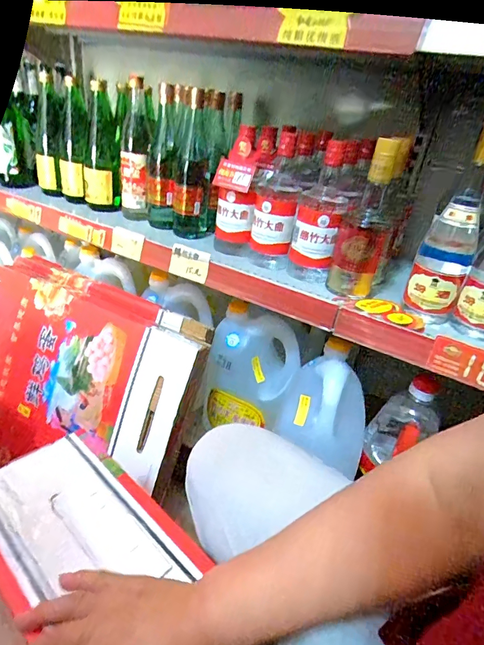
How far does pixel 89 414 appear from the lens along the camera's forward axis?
28.34 inches

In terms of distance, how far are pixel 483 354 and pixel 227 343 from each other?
1.373ft

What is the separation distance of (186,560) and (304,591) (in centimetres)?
15.6

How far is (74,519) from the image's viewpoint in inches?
15.81

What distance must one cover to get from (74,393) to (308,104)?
72.7cm

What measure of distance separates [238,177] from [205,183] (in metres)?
0.116

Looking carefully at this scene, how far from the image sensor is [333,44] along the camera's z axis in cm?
49.3

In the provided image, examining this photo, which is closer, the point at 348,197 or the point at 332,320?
the point at 332,320

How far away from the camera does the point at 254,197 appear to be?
2.213ft

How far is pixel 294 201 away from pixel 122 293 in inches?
15.52

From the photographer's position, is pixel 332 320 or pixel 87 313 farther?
pixel 87 313

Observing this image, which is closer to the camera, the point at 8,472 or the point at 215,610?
the point at 215,610

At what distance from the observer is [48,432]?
75.3cm

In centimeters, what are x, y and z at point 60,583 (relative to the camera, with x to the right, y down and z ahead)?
(-16.1, 23.2, 34.6)

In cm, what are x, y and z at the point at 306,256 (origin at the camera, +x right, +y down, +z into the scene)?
(11.0, -11.3, 66.6)

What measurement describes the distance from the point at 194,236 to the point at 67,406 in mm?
414

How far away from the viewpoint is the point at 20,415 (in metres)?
0.778

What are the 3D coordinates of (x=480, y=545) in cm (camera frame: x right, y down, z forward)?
(14.7, 13.7, 24.0)

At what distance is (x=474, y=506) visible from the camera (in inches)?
9.58

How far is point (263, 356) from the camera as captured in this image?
744 mm

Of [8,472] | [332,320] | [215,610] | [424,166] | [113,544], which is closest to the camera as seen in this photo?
[215,610]

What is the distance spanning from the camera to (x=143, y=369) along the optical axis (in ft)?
2.247

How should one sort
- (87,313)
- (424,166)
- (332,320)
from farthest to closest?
1. (87,313)
2. (424,166)
3. (332,320)
